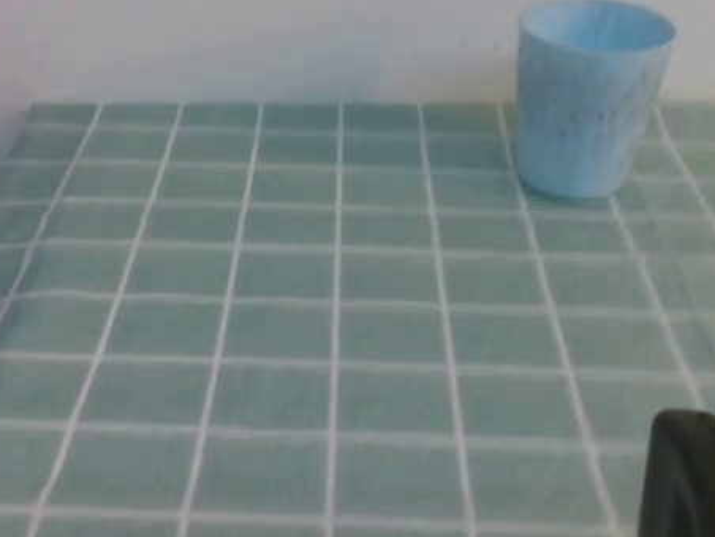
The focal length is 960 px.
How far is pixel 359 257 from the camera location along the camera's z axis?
1.522 ft

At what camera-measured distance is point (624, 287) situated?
452 millimetres

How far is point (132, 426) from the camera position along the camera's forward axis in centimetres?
36.5

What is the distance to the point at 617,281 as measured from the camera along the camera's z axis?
17.97 inches

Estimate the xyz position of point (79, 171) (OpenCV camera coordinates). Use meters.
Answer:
(-0.150, -0.052, 0.519)

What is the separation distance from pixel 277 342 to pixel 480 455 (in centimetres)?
10.0

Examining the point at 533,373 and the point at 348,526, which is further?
the point at 533,373

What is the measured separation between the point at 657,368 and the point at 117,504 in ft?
0.732

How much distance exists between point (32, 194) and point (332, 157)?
6.41 inches

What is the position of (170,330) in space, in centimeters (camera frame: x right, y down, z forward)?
(-8.0, 2.6, 41.3)

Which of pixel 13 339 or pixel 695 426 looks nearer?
pixel 695 426

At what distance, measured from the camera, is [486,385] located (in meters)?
0.392

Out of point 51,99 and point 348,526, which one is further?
point 51,99

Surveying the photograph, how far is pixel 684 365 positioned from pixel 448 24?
266 mm

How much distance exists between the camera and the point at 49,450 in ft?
1.159

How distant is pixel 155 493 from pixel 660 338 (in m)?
0.224

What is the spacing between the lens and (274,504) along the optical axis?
13.29 inches

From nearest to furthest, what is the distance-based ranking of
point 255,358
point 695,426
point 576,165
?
point 695,426 → point 255,358 → point 576,165

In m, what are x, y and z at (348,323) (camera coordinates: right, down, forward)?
(-0.004, 0.024, 0.421)

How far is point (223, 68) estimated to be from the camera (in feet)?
1.917

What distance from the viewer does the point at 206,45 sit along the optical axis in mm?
574

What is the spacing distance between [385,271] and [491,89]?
0.204 metres

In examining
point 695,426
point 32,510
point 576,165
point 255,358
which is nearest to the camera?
point 695,426
